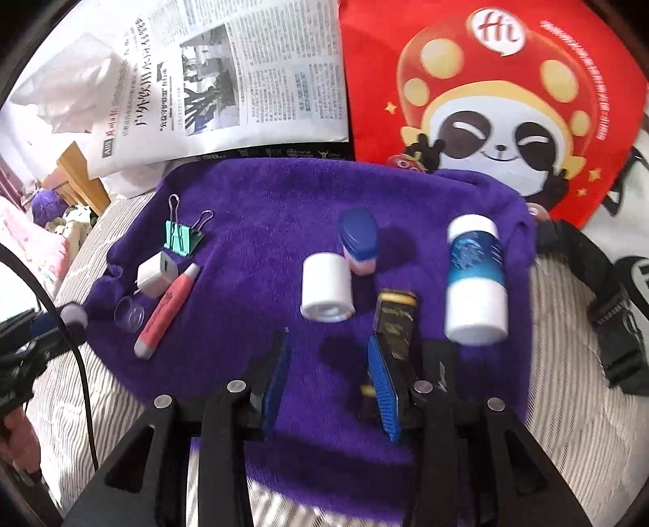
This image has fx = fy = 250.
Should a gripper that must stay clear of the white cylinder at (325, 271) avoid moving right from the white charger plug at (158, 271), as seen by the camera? yes
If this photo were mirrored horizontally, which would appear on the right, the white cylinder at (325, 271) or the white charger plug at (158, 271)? the white charger plug
